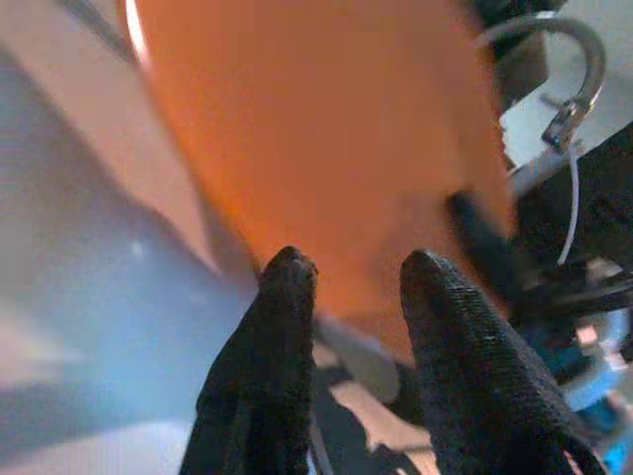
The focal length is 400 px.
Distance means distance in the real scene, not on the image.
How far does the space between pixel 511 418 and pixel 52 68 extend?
0.759 feet

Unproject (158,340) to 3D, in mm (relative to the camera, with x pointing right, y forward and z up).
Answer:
(-59, 149, -38)

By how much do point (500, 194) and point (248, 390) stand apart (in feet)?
0.767

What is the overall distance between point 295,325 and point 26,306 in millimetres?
94

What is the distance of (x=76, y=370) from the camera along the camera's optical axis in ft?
0.394

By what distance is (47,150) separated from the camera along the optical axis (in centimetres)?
15.8

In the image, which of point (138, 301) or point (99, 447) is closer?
point (99, 447)

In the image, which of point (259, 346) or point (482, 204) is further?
point (482, 204)

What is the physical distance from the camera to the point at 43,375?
0.367 feet

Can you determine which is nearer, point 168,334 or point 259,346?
point 259,346

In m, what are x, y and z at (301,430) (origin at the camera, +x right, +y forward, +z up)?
(-0.003, 0.064, -0.030)

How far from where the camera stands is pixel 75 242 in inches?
5.66

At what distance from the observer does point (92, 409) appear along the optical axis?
11.8 cm

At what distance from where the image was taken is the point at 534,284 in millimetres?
217

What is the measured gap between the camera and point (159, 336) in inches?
5.94

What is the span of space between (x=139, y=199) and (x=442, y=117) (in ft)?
0.582

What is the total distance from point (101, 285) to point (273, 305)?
0.095 metres

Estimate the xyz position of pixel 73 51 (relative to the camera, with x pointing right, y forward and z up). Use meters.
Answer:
(-0.131, 0.213, 0.101)

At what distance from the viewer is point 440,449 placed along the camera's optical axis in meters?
0.068

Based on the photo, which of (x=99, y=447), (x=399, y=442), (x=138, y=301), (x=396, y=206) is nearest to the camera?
(x=99, y=447)

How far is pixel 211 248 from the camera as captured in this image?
0.211 metres

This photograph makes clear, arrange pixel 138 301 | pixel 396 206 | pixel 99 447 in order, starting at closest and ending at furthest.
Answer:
pixel 99 447 < pixel 138 301 < pixel 396 206

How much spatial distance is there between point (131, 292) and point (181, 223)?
0.059 m
